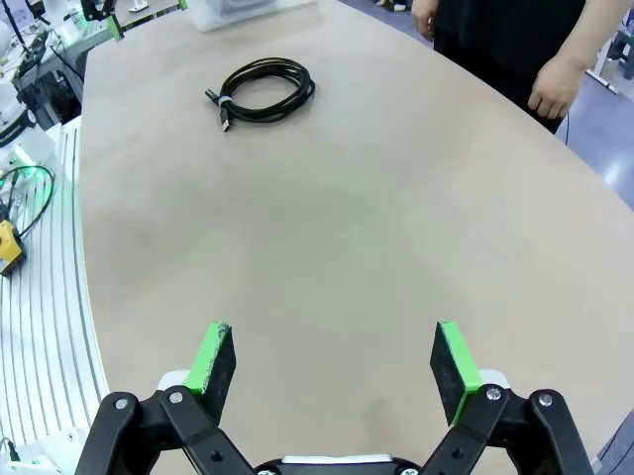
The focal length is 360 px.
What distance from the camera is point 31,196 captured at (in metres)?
0.641

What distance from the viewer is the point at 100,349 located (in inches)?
11.33

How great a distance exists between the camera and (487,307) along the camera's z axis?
0.934ft

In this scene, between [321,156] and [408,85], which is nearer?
[321,156]

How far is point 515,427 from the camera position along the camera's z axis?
0.085 m

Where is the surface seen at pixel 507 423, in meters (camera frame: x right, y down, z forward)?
(0.055, 0.052, 0.086)

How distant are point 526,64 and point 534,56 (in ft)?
0.086

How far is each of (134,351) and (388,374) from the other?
222 millimetres

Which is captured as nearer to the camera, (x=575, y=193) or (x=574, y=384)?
(x=574, y=384)

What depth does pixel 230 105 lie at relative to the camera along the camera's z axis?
441mm

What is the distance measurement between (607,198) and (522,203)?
14.0 centimetres

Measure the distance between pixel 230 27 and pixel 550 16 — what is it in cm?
65.4

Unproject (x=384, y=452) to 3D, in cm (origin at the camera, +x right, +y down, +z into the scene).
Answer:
(4.9, 15.0, 22.9)

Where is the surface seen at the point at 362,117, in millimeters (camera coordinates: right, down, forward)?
(56, -165, 434)

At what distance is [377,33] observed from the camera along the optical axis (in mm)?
579

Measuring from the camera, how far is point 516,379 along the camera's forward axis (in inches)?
9.76

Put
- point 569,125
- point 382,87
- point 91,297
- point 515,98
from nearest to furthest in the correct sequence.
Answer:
point 91,297 < point 382,87 < point 515,98 < point 569,125

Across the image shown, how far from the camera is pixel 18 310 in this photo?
1.578 feet

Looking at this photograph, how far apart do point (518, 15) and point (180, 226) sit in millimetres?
714

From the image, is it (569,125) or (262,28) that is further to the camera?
(569,125)

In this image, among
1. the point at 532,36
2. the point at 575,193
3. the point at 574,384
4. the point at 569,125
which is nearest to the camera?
the point at 574,384

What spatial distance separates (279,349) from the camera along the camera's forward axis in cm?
28.1

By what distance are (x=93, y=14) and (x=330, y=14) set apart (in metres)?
0.493
